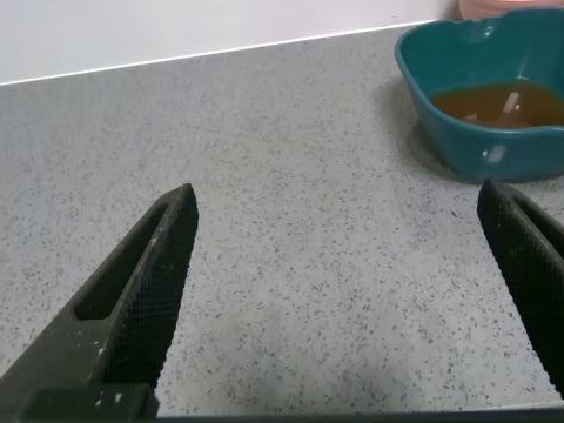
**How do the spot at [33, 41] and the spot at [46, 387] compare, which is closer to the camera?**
The nearer one is the spot at [46, 387].

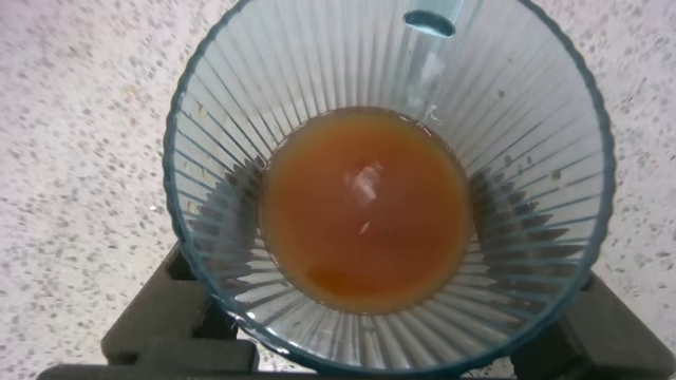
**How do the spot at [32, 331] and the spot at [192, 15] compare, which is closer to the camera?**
The nearer one is the spot at [32, 331].

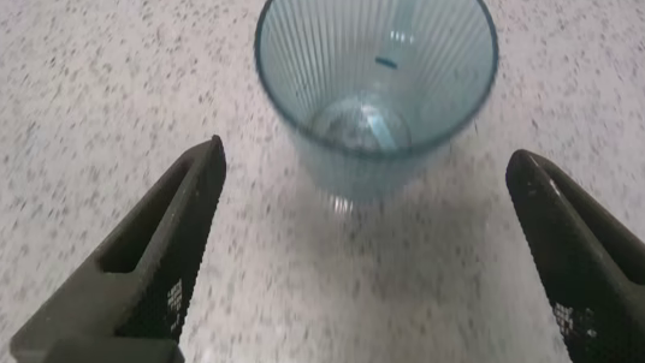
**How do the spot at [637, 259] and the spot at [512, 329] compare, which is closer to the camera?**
The nearer one is the spot at [637, 259].

